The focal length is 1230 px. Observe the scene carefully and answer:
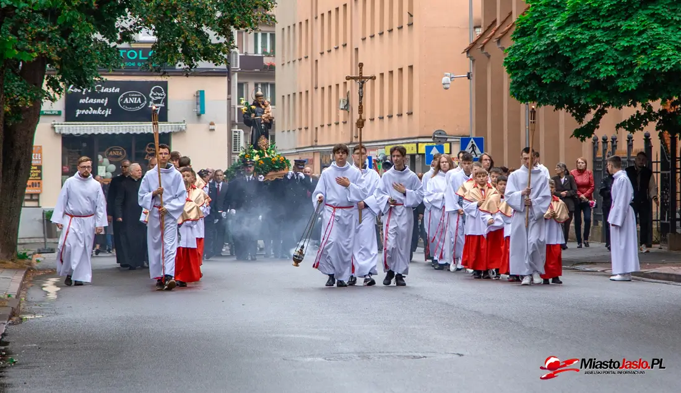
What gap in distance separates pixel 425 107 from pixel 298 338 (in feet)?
134

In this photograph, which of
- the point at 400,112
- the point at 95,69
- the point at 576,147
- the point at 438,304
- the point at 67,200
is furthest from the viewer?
the point at 400,112

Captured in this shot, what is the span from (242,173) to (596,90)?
814 cm

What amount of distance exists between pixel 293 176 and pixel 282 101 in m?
48.4

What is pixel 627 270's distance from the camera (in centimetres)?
1753

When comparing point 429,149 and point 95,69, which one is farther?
point 429,149

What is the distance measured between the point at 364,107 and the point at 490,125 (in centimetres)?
2088

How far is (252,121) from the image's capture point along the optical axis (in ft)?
112

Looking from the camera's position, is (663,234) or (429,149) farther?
(429,149)

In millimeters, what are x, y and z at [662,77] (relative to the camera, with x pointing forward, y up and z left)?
(20266, 1964, -5296)

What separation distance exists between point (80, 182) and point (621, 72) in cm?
917

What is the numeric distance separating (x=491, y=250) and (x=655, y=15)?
5.21 meters

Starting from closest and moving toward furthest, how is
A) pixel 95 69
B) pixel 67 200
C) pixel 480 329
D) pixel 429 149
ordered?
1. pixel 480 329
2. pixel 67 200
3. pixel 95 69
4. pixel 429 149

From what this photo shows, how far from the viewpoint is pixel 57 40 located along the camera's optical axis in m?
19.9

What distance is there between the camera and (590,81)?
70.1ft

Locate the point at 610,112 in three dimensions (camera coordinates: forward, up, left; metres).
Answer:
(29.94, 2.04, -6.56)

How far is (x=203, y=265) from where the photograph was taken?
22.3m

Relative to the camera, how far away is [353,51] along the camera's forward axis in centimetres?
6012

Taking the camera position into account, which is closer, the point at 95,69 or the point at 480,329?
the point at 480,329

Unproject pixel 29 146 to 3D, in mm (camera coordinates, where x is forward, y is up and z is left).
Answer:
(21562, 877, 5440)

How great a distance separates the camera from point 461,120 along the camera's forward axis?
169ft

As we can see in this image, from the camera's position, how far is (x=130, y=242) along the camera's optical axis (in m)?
21.8

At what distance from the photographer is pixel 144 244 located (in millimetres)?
21875
